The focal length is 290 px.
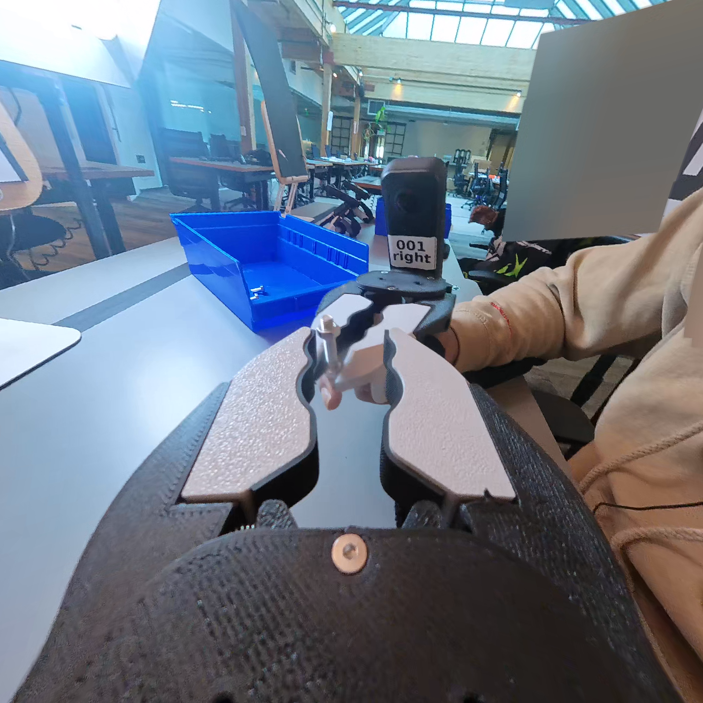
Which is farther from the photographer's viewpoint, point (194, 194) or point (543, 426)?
point (194, 194)

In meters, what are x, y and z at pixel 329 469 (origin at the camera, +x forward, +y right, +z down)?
(0.246, -0.018, 0.099)

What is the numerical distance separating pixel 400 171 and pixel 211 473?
0.212m

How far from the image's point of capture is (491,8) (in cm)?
469.3

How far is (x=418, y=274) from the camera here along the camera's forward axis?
254mm

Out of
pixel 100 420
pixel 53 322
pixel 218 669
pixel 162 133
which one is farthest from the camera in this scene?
pixel 162 133

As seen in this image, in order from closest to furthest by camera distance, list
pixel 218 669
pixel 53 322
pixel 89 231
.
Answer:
pixel 218 669, pixel 53 322, pixel 89 231

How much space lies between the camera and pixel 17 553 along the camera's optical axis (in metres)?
0.178

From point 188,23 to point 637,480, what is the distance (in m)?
6.818

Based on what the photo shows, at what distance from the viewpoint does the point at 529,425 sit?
312 millimetres

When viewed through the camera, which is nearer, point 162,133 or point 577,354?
point 577,354

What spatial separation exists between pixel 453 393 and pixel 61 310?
540 mm

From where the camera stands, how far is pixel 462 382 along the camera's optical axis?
0.309 feet

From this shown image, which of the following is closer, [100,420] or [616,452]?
[616,452]

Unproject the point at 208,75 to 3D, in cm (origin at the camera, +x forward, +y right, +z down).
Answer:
(489.0, -237.6, -457.4)

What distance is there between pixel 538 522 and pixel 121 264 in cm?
72.0

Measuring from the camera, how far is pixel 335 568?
0.049m

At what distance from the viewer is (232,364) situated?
0.348 m

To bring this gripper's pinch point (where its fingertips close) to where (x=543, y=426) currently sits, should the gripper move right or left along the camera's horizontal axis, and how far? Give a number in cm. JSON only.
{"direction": "right", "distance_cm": 20.5}

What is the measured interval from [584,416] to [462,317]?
29.7cm

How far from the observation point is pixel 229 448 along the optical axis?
0.237ft

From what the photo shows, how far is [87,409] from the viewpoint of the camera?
271 mm

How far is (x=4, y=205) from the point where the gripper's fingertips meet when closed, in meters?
0.397

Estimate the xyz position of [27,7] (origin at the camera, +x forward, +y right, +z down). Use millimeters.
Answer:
(411, -452, -480)

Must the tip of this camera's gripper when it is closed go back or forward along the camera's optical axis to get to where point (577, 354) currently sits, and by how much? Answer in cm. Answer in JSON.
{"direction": "forward", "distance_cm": 22.8}

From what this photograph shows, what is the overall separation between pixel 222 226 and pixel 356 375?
551 mm

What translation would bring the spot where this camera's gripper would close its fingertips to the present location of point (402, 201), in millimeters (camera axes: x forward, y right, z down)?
(71, 38, -101)
